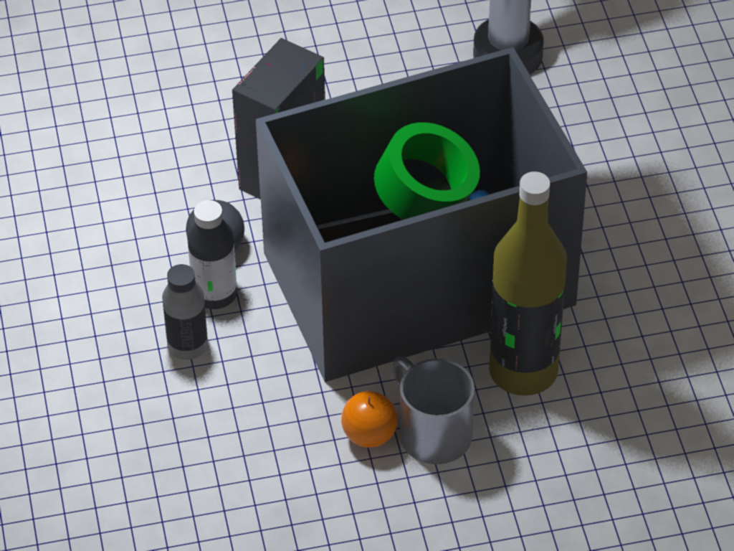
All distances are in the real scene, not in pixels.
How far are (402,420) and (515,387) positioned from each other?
0.14 metres

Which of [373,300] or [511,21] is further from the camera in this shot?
[511,21]

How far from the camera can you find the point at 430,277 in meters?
2.73

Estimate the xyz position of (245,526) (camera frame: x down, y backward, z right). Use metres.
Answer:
(0.262, -2.675, -0.127)

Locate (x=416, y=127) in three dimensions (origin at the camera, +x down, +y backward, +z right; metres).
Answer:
(-0.160, -2.774, 0.053)

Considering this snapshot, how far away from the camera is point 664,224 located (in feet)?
9.65

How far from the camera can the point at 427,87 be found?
280.2 centimetres

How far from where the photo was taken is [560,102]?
3068 millimetres

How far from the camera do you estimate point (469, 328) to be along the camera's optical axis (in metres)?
2.82

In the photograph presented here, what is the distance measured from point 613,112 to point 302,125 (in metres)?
0.46

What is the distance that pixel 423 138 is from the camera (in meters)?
2.78

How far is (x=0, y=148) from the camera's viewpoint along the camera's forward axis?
3028 mm

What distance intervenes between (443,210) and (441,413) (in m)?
0.24

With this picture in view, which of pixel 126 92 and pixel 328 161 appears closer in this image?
pixel 328 161

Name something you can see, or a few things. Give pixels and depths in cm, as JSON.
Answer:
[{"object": "mug", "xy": [435, 409], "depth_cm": 276.6}]

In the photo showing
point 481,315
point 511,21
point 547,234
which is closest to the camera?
point 547,234

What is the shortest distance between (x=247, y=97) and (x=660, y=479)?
62.2cm

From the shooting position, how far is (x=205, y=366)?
2.81 m
